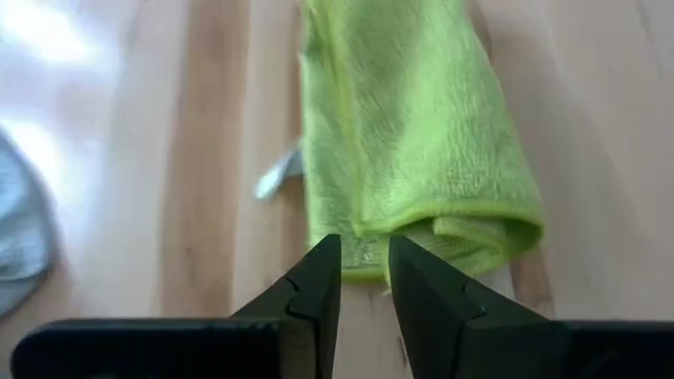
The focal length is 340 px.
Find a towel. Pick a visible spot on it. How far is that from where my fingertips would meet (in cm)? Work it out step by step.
Where the fingertips would meet: at (370, 252), depth: about 11.0 cm
Towel: at (417, 174), depth: about 13.3 cm
Ahead = object depth - fingertip depth = 13.3 - 11.0 = 2.3 cm
Right of the fingertips: about 2.0 cm
Down from the fingertips: about -2.6 cm
Total distance = sqrt(ahead^2 + right^2 + down^2) = sqrt(2.3^2 + 2.0^2 + (-2.6)^2) = 4.0 cm
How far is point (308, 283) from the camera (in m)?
0.070
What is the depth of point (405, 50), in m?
0.153
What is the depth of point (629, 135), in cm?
16.3
